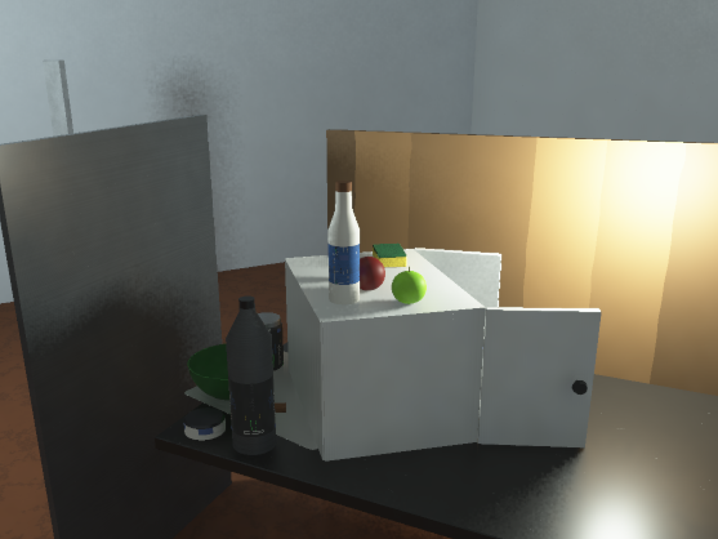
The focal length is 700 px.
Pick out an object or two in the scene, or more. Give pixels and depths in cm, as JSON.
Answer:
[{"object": "bottle", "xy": [343, 249], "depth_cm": 130.6}, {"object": "sponge", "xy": [389, 254], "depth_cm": 156.2}]

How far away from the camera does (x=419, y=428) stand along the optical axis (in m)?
1.369

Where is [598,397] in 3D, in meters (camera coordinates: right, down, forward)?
(0.535, 0.288, 1.599)

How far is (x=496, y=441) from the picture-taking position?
139.7 centimetres

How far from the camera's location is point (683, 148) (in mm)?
1626

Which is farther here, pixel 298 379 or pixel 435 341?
pixel 298 379

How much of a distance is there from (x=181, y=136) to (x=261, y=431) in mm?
921

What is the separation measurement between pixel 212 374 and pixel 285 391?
185 mm

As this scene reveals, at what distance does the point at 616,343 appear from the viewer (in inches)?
71.06

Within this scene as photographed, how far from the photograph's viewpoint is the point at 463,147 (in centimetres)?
182.9

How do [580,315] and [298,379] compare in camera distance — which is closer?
[580,315]

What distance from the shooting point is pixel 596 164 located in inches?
67.31

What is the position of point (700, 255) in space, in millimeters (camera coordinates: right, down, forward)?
(784, -30, 1672)

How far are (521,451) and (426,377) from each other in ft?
0.806

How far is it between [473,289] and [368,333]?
1.629ft

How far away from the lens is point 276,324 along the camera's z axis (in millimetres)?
1685

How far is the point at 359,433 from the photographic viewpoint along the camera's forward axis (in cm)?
133.8

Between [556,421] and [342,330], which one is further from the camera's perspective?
[556,421]
